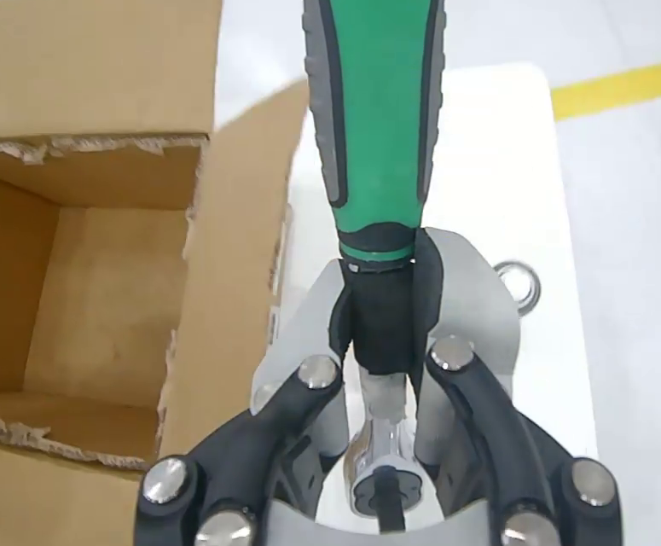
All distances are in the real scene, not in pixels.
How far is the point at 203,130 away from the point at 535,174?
0.312m

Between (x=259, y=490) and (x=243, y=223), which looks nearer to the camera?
(x=259, y=490)

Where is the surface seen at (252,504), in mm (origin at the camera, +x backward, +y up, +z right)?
(-69, -37, -12)

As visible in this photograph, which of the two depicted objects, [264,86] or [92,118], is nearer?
[92,118]

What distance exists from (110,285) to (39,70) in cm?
23.4

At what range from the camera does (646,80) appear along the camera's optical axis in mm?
921

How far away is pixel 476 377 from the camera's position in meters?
0.082

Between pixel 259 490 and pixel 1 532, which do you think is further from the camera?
pixel 1 532

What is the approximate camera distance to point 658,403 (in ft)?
2.626

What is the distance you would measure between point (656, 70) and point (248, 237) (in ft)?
4.015

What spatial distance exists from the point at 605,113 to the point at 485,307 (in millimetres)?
1136

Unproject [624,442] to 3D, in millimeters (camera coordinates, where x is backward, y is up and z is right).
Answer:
(-806, -369, 610)

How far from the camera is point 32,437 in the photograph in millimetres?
340

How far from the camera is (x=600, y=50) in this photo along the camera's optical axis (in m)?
0.980

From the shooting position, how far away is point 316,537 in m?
0.065

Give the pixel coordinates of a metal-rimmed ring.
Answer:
(515, 286)

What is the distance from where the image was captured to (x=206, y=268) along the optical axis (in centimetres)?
27.8

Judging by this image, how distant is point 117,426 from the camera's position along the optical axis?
0.384m
